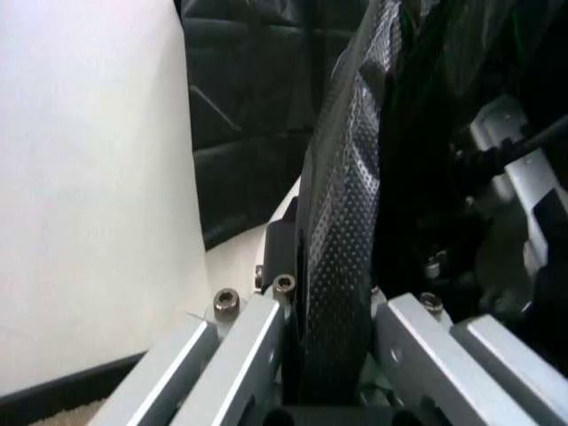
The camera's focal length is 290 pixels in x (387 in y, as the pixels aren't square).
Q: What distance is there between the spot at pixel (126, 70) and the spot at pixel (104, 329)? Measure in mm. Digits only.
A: 292
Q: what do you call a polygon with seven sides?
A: a heptagon
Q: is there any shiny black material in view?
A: yes, there is
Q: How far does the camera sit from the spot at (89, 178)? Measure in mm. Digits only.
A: 379
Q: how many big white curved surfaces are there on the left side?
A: there's one big white curved surface on the left.
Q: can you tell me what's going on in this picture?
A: it's a close-up looking past silvery gripper bars, with textured black plastic-like material between them, a big pale surface on the left and dark machinery on the right.
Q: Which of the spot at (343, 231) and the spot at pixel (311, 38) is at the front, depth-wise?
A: spot at (343, 231)
